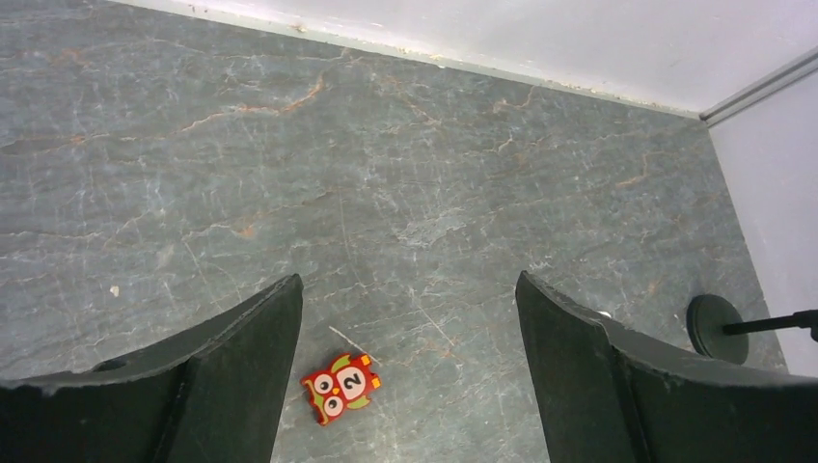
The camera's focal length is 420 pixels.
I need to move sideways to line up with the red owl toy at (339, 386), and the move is 7 centimetres to the left.
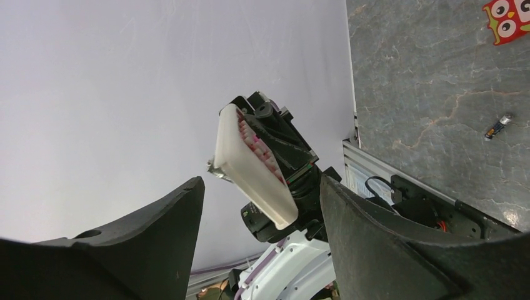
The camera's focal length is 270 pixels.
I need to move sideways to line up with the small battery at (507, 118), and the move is 30 centimetres to the right.
